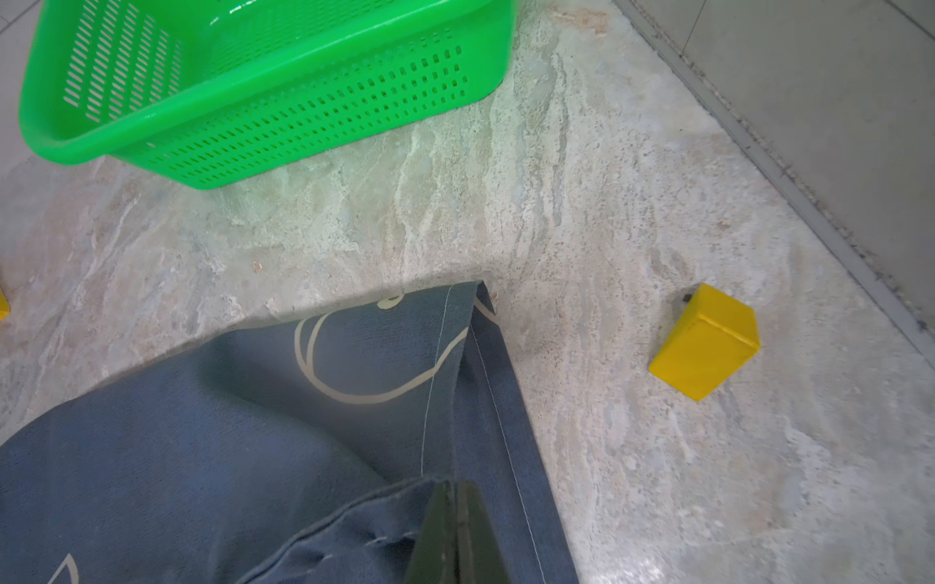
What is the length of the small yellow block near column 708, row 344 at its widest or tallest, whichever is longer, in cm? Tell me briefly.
It measures roughly 5.6 centimeters.
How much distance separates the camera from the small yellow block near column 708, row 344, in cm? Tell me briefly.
Its depth is about 16.6 centimeters.
